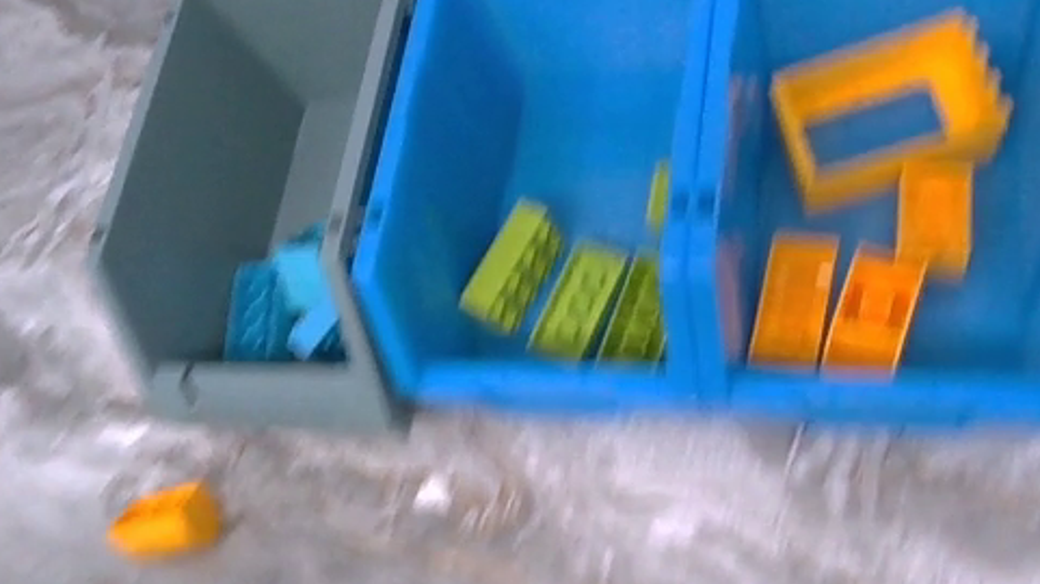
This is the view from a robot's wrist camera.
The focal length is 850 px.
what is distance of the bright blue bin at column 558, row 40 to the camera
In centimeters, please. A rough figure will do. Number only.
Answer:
48
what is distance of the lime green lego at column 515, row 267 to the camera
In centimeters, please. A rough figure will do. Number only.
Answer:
45
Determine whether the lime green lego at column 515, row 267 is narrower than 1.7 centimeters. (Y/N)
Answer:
N.
